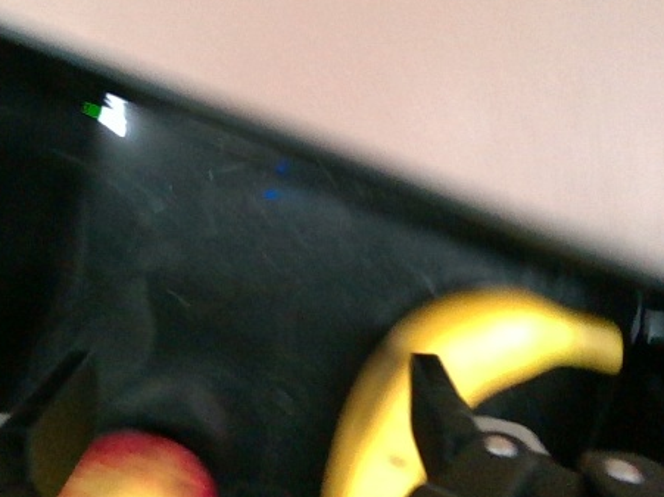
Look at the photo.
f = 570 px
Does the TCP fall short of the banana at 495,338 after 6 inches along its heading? No
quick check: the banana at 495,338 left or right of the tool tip Right
